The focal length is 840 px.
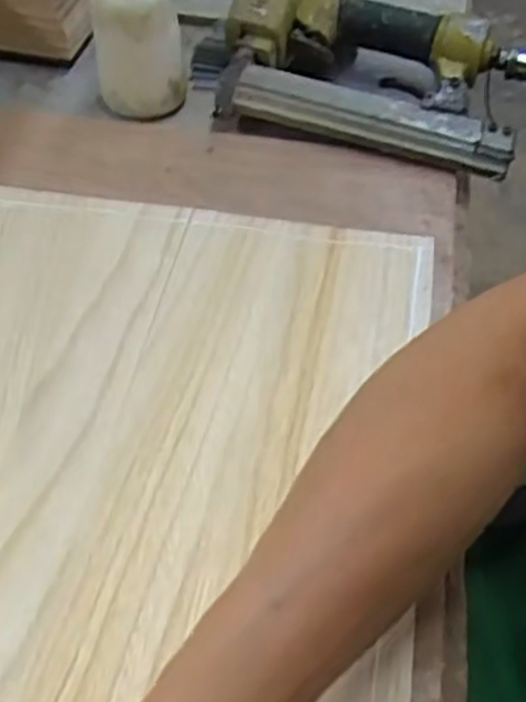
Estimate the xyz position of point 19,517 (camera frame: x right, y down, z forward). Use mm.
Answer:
(-110, 75, 394)

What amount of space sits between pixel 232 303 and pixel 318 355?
0.207ft

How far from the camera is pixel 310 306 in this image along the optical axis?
0.479 meters

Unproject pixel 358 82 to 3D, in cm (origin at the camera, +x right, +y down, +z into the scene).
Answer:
(7.4, -20.9, 63.7)

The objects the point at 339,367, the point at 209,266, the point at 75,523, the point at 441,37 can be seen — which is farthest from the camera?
the point at 441,37

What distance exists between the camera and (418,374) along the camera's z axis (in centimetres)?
32.1

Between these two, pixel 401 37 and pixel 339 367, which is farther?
pixel 401 37

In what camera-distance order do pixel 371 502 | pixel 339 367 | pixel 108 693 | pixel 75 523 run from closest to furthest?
1. pixel 371 502
2. pixel 108 693
3. pixel 75 523
4. pixel 339 367

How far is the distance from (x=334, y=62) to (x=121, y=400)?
1.107 ft

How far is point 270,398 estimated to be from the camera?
0.436 m

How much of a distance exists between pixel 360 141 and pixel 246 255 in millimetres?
139

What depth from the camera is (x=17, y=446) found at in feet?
1.378

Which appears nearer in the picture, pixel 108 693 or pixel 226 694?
pixel 226 694

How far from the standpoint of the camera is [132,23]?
560 millimetres

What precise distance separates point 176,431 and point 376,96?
299 mm

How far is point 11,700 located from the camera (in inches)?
13.34

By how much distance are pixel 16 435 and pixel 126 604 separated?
0.109 meters

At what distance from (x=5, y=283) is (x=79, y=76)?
0.246m

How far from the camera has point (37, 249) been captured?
0.503m

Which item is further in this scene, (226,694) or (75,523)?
(75,523)

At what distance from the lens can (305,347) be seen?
457mm

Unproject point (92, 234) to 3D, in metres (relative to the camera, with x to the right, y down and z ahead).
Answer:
(-0.102, -0.071, 0.513)

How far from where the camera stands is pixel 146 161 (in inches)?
22.75
